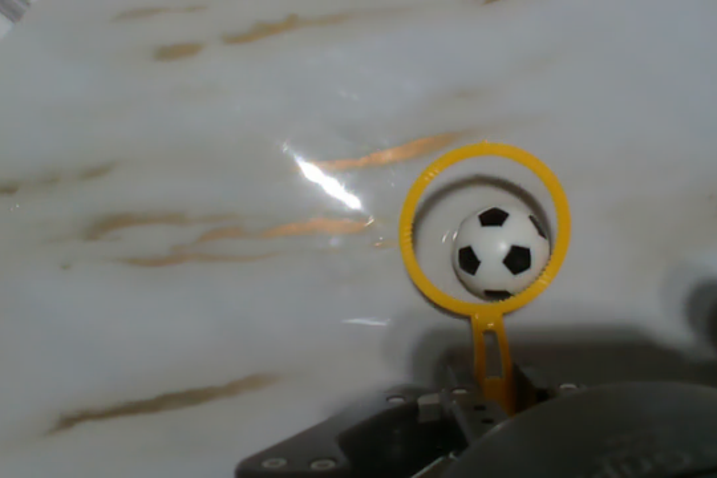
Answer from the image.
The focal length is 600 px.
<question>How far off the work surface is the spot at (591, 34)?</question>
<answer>roughly 0.0 centimeters</answer>
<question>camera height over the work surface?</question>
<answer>roughly 24.1 centimeters</answer>
